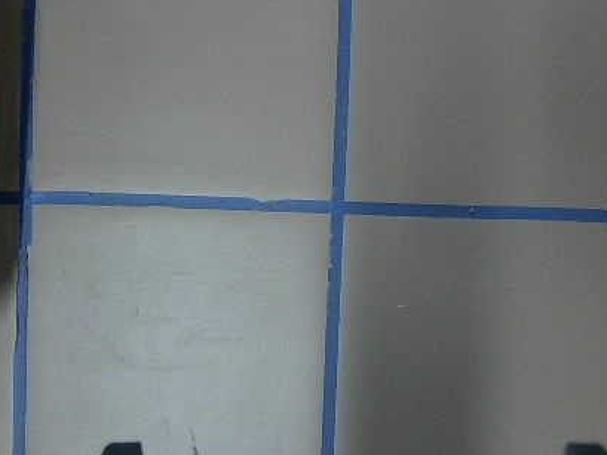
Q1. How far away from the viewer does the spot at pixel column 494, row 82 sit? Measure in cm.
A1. It's 51.8 cm away.

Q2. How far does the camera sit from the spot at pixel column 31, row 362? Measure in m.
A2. Around 0.533 m.

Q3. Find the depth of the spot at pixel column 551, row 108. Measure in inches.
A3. About 20.4 in from the camera.

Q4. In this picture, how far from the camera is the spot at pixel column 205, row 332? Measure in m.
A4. Approximately 0.531 m.

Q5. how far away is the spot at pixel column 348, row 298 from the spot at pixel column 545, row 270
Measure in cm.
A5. It's about 15.1 cm.

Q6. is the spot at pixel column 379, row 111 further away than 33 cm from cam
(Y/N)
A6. Y

